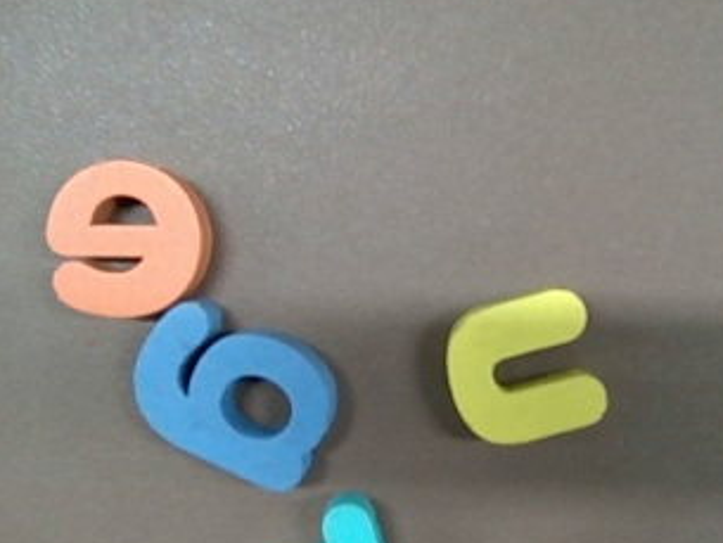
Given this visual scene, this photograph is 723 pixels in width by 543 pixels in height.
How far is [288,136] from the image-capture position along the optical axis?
0.513 ft

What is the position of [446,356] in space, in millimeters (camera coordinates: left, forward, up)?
(-15, 156, -15)

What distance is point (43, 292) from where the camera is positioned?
0.161m

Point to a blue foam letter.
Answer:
(238, 397)

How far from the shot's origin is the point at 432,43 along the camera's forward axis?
15.4cm

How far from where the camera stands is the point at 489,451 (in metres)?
0.157

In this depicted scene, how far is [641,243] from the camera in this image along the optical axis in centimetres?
15.3

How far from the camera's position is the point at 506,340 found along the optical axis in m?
0.149

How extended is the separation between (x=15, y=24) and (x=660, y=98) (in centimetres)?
10.8

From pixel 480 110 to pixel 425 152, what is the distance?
1.2 centimetres

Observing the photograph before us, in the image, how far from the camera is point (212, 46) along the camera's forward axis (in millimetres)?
156

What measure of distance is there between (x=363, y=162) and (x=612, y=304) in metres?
0.049

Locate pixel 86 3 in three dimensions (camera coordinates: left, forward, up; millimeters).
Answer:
(46, 157, 44)

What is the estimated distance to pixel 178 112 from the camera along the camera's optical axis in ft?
0.516

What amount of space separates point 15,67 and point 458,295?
0.084 meters
